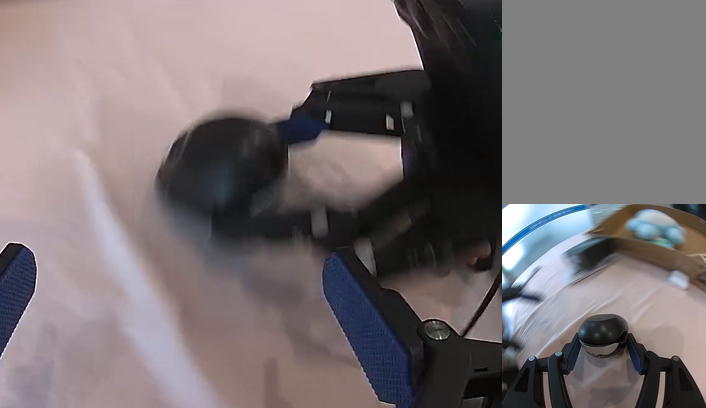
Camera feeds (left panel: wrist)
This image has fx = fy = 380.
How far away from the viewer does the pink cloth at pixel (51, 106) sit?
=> 18.9 cm
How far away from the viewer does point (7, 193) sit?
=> 15.7 cm
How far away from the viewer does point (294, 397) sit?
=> 19.1 cm
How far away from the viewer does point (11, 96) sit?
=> 17.8 cm
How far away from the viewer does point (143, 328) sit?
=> 16.8 cm
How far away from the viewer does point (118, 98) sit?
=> 21.6 cm
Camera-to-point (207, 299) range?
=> 19.1 cm
